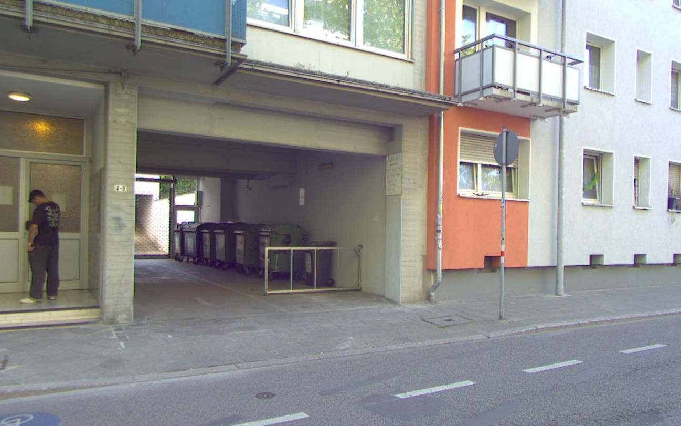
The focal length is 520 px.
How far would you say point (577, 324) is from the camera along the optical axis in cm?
850

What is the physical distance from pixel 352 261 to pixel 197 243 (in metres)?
8.15

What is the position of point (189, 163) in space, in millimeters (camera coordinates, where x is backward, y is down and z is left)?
(-13330, -1230, 3863)

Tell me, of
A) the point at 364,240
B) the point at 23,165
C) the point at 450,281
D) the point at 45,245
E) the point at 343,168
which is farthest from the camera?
the point at 343,168

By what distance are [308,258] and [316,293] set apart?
2037 mm

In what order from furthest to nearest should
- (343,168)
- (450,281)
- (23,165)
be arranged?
(343,168), (450,281), (23,165)

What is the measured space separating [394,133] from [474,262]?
3088mm

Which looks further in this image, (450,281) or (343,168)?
(343,168)

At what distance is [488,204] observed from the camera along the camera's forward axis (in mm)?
11010

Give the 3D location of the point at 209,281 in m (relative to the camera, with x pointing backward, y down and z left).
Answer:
(-11.68, 1.50, 2.96)

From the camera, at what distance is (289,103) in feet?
29.4

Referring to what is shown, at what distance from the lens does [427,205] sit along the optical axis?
10237mm

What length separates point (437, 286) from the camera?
10.5 m

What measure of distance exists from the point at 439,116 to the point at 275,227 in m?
5.11

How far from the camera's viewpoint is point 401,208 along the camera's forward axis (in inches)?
398

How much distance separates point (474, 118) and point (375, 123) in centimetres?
213

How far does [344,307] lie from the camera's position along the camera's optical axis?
913 centimetres

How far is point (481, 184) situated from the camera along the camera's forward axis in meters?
11.5

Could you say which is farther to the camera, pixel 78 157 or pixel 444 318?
pixel 78 157

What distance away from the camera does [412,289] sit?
10.2 m

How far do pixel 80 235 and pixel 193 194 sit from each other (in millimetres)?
11881

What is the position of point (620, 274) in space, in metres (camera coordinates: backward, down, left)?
(-13.75, 1.59, -7.51)

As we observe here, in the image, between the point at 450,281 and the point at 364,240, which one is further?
the point at 364,240
